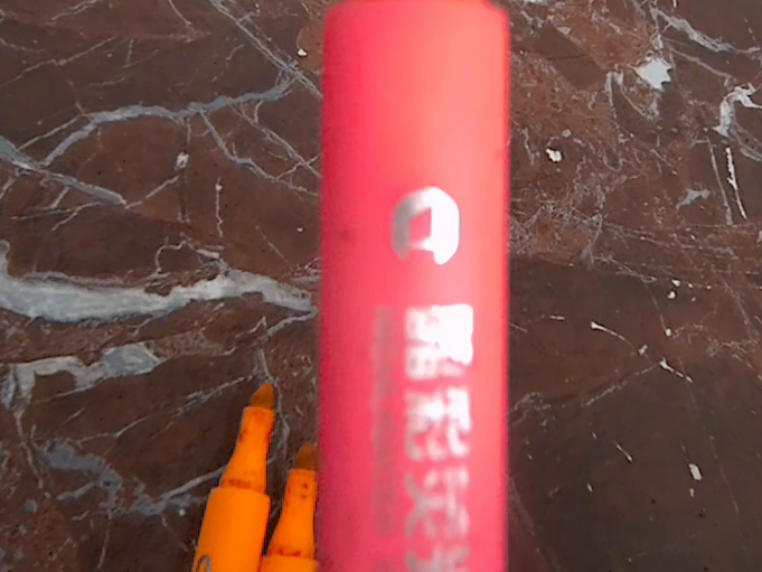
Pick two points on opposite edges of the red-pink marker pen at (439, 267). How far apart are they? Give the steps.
Actual span ≈ 1.4 cm
Endpoints: (322, 266), (506, 268)
Apparent span = √((506 - 322)² + (268 - 266)²) = 184 px
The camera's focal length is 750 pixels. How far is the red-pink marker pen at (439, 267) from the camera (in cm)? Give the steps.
Distance from the camera = focal length × actual span / apparent span = 750 × 1.4 / 184 = 5.7 cm
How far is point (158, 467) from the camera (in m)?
0.190
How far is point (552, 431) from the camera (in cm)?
23.8
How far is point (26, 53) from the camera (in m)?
0.221
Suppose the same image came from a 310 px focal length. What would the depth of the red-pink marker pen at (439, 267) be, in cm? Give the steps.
Distance from the camera = focal length × actual span / apparent span = 310 × 1.4 / 184 = 2.4 cm
